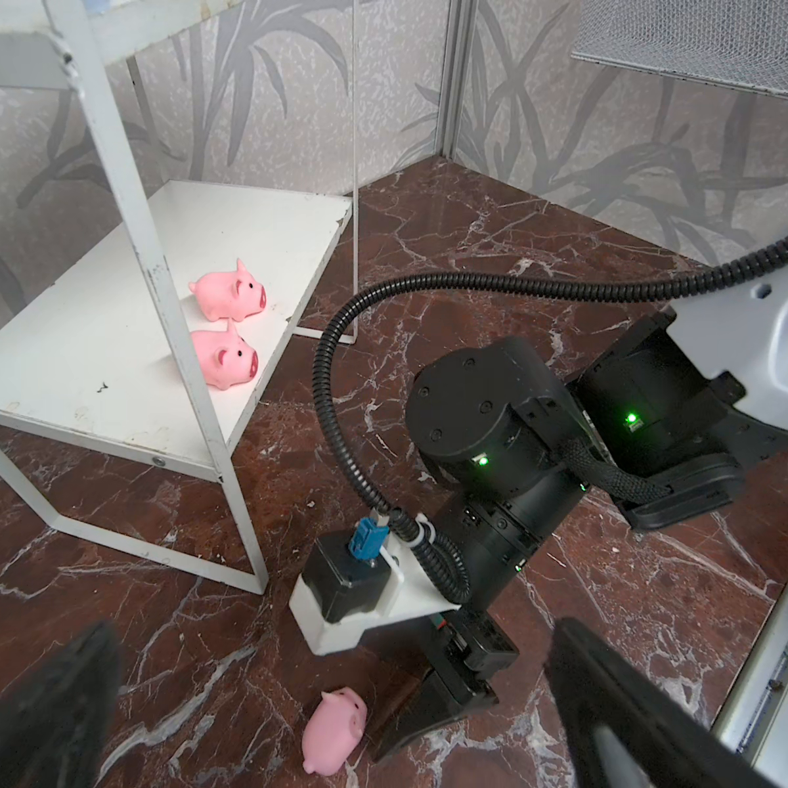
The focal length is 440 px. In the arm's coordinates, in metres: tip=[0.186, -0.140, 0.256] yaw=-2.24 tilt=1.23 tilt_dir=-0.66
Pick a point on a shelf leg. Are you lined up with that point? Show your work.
Shelf leg: at (110, 143)
Spot straight below the gripper: (346, 777)
Gap right in the image ~ -0.057 m
Gap up in the image ~ 0.103 m
Image right, in the arm's axes = (cos(yaw), sin(yaw)) = (cos(-2.24), sin(-2.24)) = (-0.620, -0.784)
Image up, in the arm's axes = (-sin(yaw), cos(yaw)) = (0.784, -0.620)
Move = gap right * image right + gap up * image up = -0.057 * (-0.620, -0.784) + 0.103 * (0.784, -0.620) = (0.116, -0.019) m
Target = tip + move = (0.186, -0.140) + (0.116, -0.019) = (0.302, -0.159) m
Distance to move = sqrt(0.116**2 + (-0.019)**2) = 0.118 m
Lined up (within 0.02 m)? 0.118 >= 0.02, so no
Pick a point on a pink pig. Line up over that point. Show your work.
Pink pig: at (338, 720)
Spot straight below the gripper: (346, 777)
Gap right in the image ~ -0.004 m
Gap up in the image ~ 0.024 m
Image right, in the arm's axes = (cos(yaw), sin(yaw)) = (cos(-2.24), sin(-2.24)) = (-0.620, -0.784)
Image up, in the arm's axes = (-sin(yaw), cos(yaw)) = (0.784, -0.620)
Move = gap right * image right + gap up * image up = -0.004 * (-0.620, -0.784) + 0.024 * (0.784, -0.620) = (0.021, -0.012) m
Target = tip + move = (0.186, -0.140) + (0.021, -0.012) = (0.207, -0.152) m
Distance to move = sqrt(0.021**2 + (-0.012)**2) = 0.024 m
Lined up before the move (within 0.02 m)? 0.024 >= 0.02, so no
